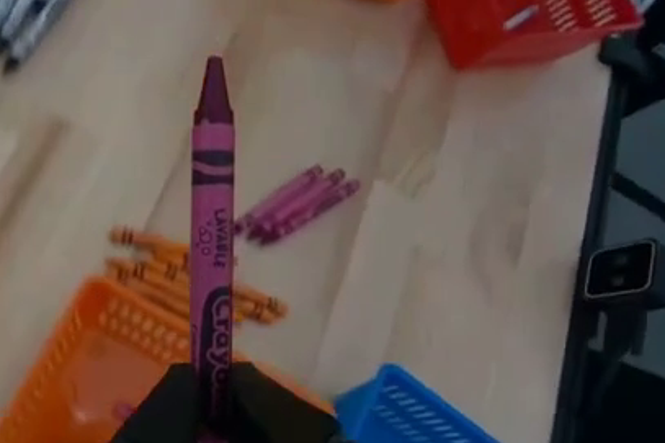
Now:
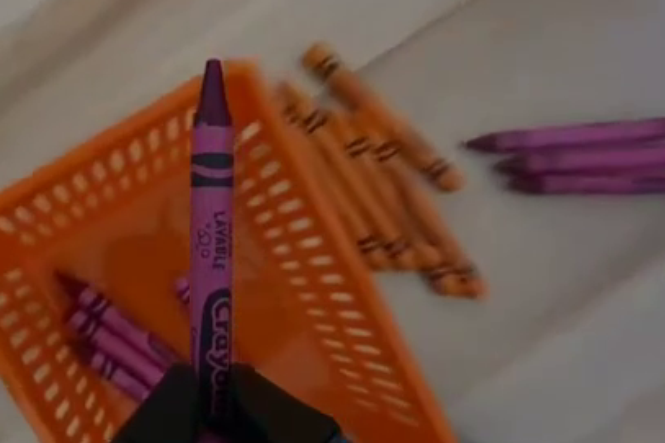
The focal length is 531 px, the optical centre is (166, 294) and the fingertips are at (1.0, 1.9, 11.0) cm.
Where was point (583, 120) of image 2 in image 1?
[274, 188]
